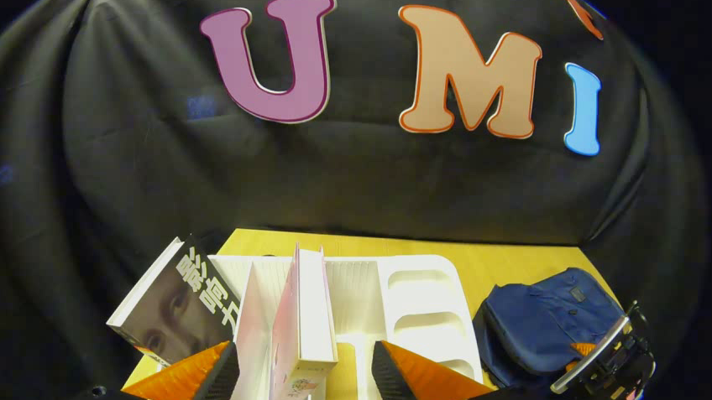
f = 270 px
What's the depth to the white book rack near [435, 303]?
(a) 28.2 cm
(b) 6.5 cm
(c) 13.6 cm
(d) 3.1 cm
(a)
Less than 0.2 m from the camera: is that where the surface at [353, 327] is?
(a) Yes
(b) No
(b)
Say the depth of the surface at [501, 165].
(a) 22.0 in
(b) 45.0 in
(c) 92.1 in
(a)
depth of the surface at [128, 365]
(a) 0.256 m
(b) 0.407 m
(b)
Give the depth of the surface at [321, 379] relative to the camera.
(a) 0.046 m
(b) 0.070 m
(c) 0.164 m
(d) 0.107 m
(c)
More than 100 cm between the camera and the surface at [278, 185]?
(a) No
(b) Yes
(a)
